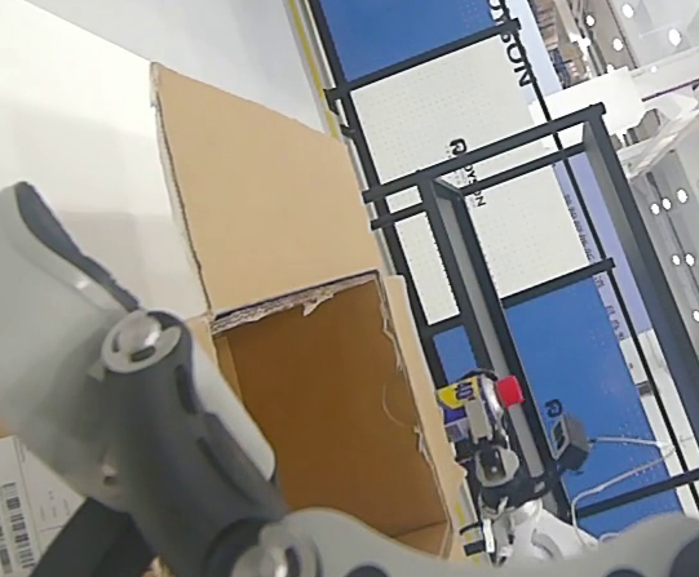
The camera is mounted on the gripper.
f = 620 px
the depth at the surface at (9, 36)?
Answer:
Estimated at 46.9 centimetres.
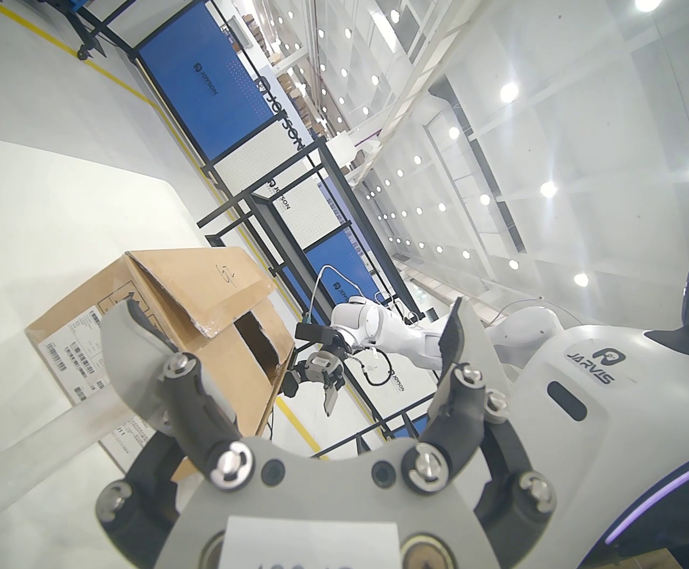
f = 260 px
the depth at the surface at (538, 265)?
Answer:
Estimated at 513.8 centimetres.
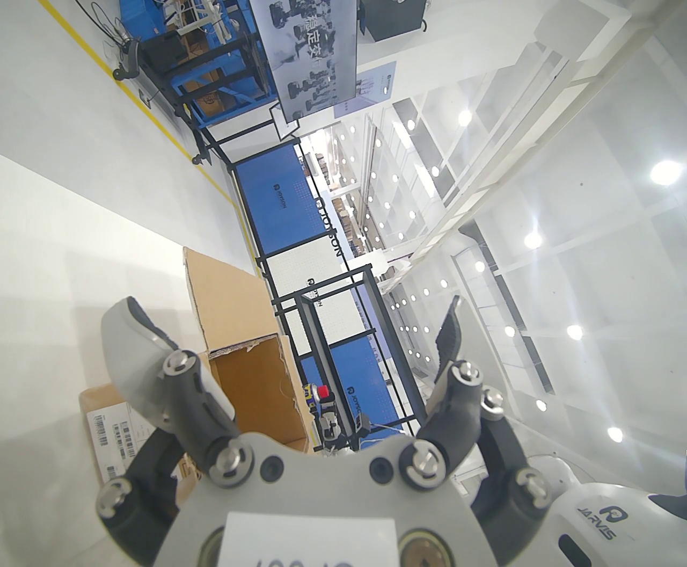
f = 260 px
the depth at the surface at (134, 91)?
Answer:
Estimated at 185.6 centimetres.
